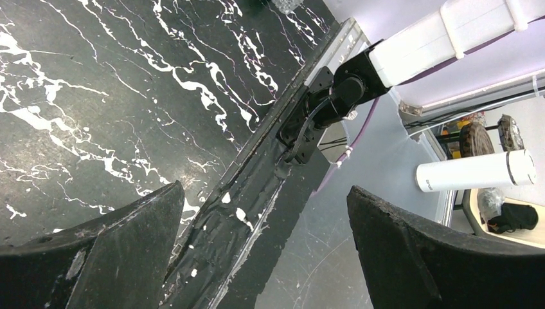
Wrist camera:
depth of the spot at pixel x=536, y=91 ... 52.0 centimetres
deeper object, the spot at pixel x=544, y=145 vs the spot at pixel x=125, y=134 ... the spot at pixel x=544, y=145
the spot at pixel x=536, y=91–the spot at pixel x=125, y=134 distance ... 70.5 centimetres
